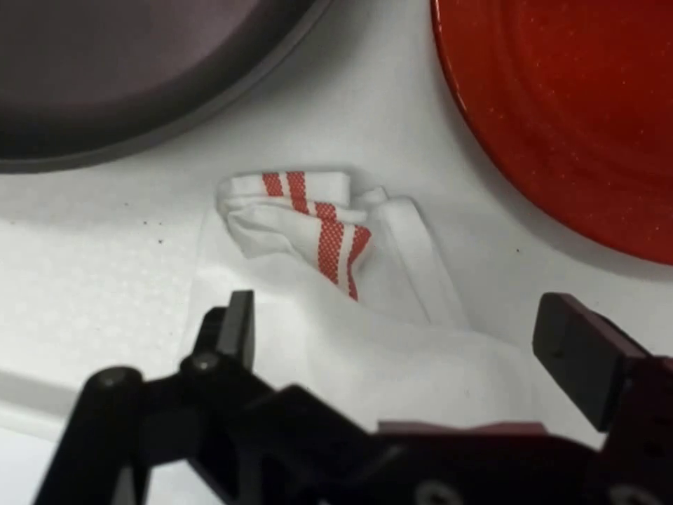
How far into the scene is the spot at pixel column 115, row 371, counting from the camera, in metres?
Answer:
The spot at pixel column 115, row 371 appears at a camera distance of 0.103 m.
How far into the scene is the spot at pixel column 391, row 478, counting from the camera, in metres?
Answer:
The spot at pixel column 391, row 478 appears at a camera distance of 0.075 m.
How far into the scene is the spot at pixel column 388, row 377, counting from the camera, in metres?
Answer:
The spot at pixel column 388, row 377 appears at a camera distance of 0.245 m.
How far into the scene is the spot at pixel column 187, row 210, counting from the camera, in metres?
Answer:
The spot at pixel column 187, row 210 appears at a camera distance of 0.263 m.
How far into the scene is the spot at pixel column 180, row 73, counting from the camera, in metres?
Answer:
The spot at pixel column 180, row 73 appears at a camera distance of 0.257 m.
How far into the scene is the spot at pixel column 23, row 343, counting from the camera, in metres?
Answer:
The spot at pixel column 23, row 343 appears at a camera distance of 0.266 m.
